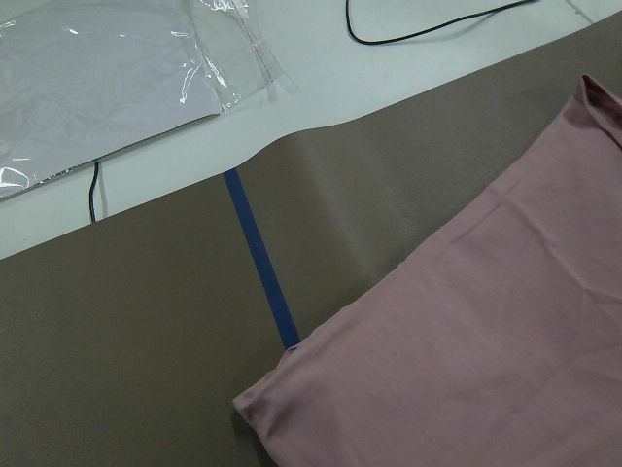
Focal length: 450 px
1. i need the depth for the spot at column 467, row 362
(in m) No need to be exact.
Somewhere near 0.24 m.
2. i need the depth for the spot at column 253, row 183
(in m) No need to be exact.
Somewhere near 0.32 m.
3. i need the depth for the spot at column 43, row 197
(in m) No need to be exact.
Somewhere near 0.48 m.
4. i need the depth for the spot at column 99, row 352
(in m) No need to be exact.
Somewhere near 0.28 m.
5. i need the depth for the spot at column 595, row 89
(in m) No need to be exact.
Somewhere near 0.31 m.
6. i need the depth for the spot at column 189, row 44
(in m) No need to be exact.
Somewhere near 0.56 m.
